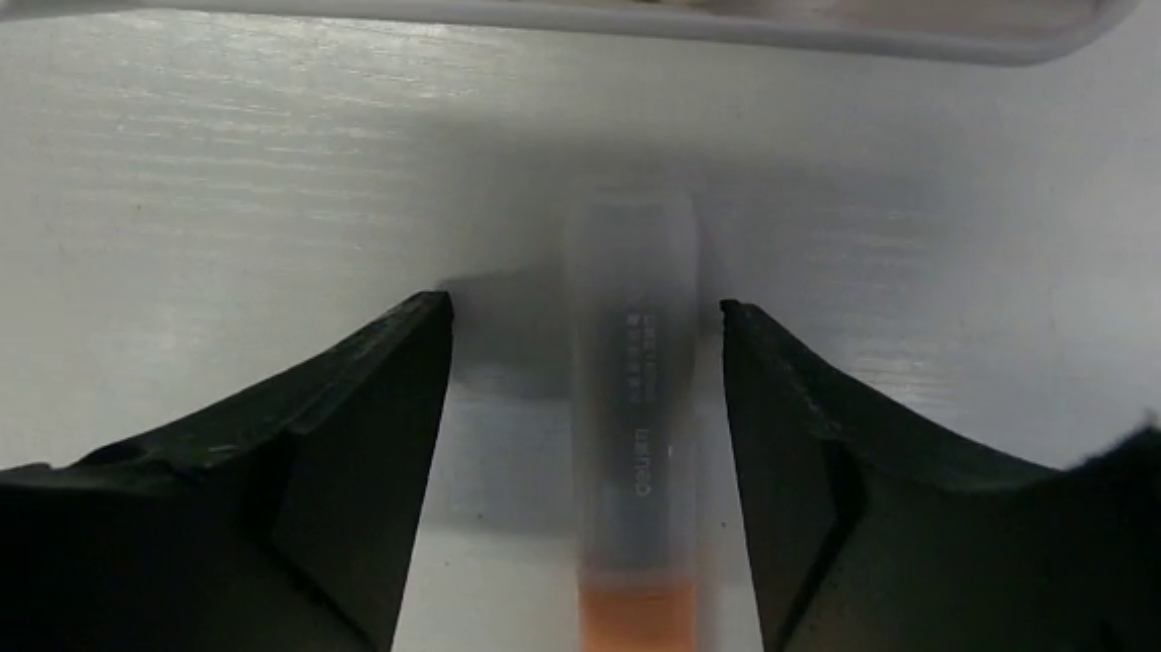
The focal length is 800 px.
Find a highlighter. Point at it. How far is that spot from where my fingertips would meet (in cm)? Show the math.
Where the fingertips would meet: at (581, 315), depth ~ 14.9 cm
Highlighter: at (635, 442), depth ~ 14.4 cm
Forward = object depth - fingertip depth = 14.4 - 14.9 = -0.5 cm
Right of the fingertips ~ 1.0 cm
Down from the fingertips ~ 2.3 cm
Straight-line distance = sqrt(forward**2 + right**2 + down**2) = sqrt((-0.5)**2 + 1.0**2 + 2.3**2) = 2.6 cm
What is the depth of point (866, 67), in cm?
14.1
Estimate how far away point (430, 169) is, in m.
0.14
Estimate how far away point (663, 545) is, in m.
0.15
